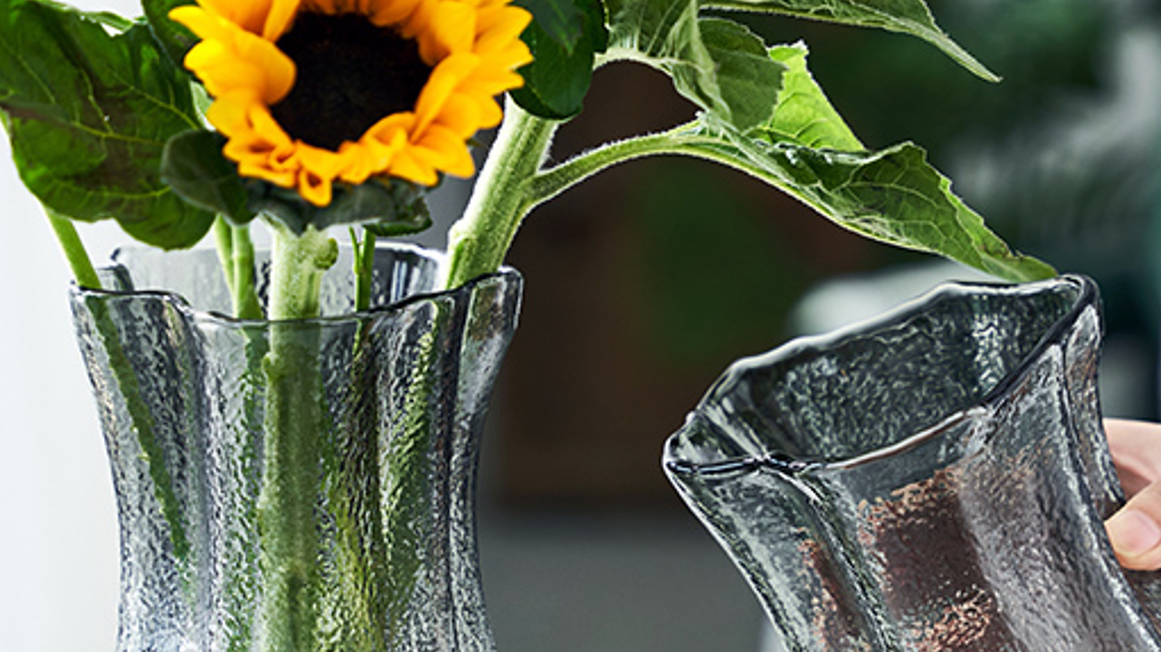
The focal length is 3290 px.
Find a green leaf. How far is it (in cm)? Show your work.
Pixel: (871, 196)
Edge pixels: (685, 132), (1048, 269)
Size in the image = sqrt((1048 - 685)^2 + (269 - 132)^2) = 388 px
True size ≈ 11.0 cm
Distance from the camera = focal length * true size / size in the image = 3290 * 11.0 / 388 = 93.3 cm
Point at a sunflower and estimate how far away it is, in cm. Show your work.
Pixel: (351, 48)
Edge pixels: (191, 48), (528, 48)
Size in the image = 528 - 191 = 337 px
True size ≈ 8.6 cm
Distance from the camera = focal length * true size / size in the image = 3290 * 8.6 / 337 = 84.0 cm
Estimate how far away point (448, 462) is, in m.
0.942
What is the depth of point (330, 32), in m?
0.855
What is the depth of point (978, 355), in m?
1.016
